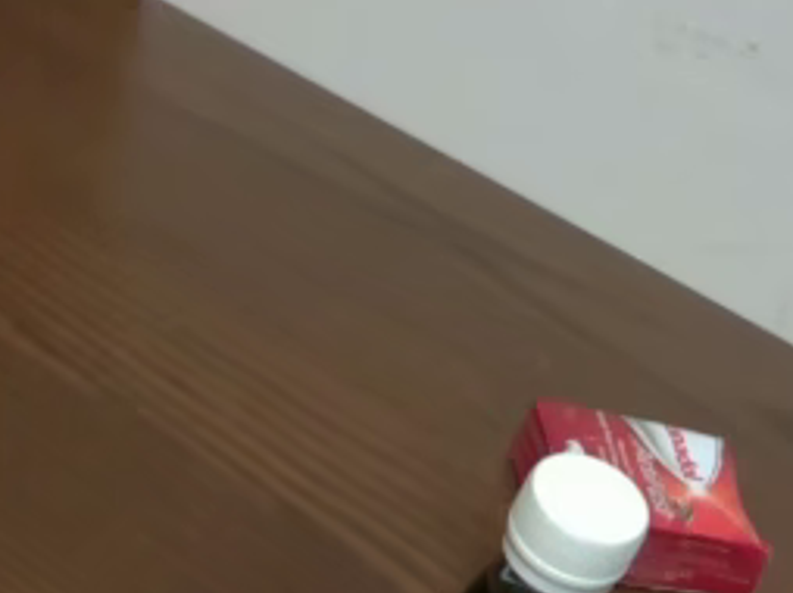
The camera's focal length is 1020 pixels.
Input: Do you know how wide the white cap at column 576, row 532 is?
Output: about 2.9 cm
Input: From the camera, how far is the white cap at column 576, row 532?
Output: about 21.6 cm
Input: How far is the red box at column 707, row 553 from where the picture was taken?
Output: about 37.6 cm
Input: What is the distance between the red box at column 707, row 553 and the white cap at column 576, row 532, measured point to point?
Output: about 17.1 cm
